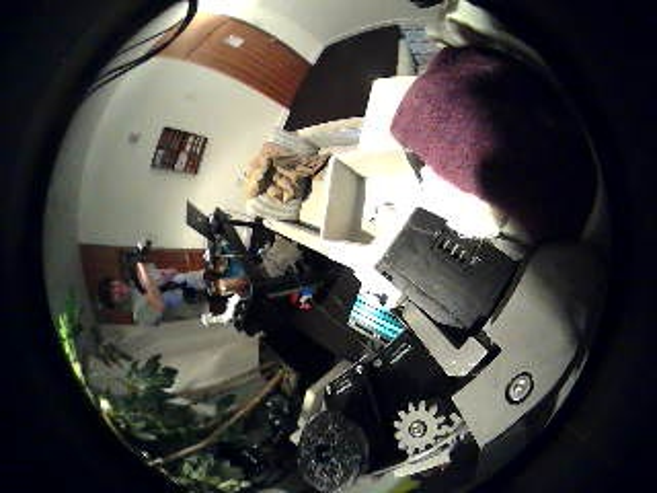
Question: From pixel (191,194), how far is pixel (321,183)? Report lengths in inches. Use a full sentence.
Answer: A string stretched from pixel (191,194) to pixel (321,183) would measure 77.4 in.

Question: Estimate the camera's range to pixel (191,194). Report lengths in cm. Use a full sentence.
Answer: The camera is separated from pixel (191,194) by 168.2 cm.

